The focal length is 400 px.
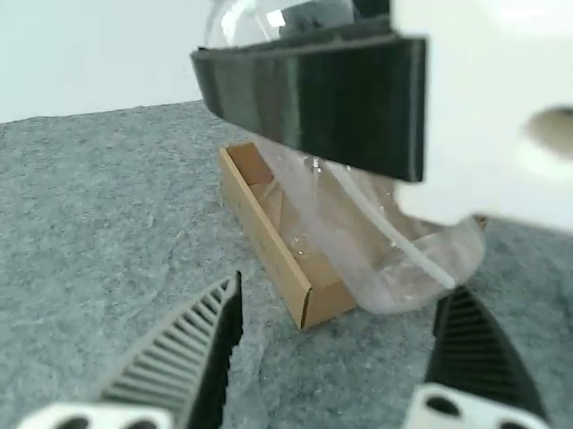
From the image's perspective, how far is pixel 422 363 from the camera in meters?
0.259

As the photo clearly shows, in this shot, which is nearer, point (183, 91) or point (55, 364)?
point (55, 364)

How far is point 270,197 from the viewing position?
0.351 meters

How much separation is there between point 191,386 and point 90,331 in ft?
0.734

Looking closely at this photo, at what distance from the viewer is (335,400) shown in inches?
9.53

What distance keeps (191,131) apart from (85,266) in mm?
179

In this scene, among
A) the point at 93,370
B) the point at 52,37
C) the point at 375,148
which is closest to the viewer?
the point at 375,148

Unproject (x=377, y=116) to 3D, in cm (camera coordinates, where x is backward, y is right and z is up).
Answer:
(-5.6, 1.3, 1.4)

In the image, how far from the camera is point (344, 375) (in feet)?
0.827

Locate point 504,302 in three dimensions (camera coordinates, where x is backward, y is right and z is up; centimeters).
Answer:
(-29.2, 15.7, -6.1)

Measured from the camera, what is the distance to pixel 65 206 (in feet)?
1.150

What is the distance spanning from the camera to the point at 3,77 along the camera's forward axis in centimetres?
41.4

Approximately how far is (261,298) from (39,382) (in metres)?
0.146

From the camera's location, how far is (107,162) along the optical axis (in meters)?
0.389

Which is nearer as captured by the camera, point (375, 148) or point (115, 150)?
point (375, 148)

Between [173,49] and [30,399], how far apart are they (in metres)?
0.355

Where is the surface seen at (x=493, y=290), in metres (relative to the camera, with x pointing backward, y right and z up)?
(-0.298, 0.152, -0.054)

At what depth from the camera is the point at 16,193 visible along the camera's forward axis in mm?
360

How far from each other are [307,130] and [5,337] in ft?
0.959

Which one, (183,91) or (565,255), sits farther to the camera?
(183,91)

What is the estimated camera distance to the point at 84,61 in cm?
42.5

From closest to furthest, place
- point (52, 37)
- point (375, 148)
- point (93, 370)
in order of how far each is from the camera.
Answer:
point (375, 148), point (93, 370), point (52, 37)

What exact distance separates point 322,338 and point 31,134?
355 mm
